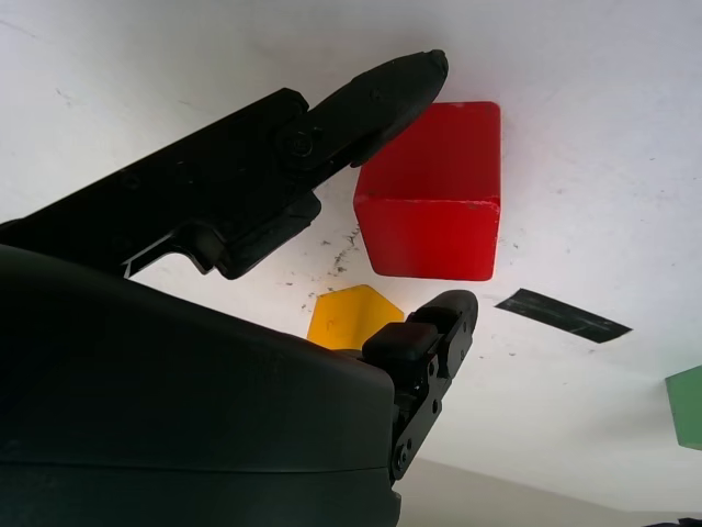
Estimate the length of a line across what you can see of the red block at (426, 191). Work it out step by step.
Actual size ≈ 4.7 cm
Edge pixels: (355, 191), (500, 191)
Size in the image = 500 − 355 = 145 px
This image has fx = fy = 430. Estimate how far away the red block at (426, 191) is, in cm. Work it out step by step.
Distance = focal length × actual size ÷ size in the image = 430 × 4.7 ÷ 145 = 13.9 cm
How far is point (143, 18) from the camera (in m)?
0.157
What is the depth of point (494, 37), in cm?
13.8
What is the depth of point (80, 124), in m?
0.214
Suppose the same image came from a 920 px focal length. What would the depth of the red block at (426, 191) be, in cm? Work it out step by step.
Distance = focal length × actual size ÷ size in the image = 920 × 4.7 ÷ 145 = 29.8 cm
